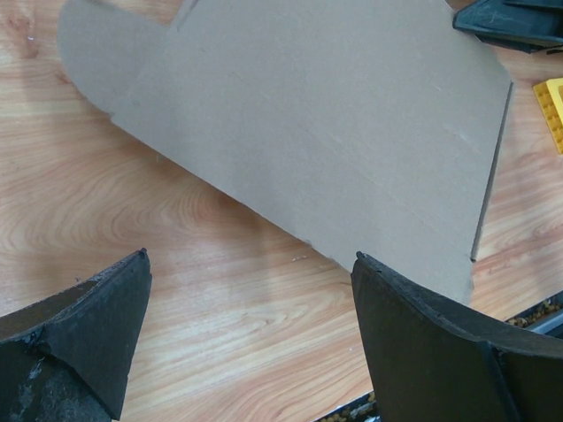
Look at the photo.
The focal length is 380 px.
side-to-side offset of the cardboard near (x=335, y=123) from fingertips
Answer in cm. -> Should be 5.1 cm right.
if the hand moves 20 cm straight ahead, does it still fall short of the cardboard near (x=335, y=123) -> nope
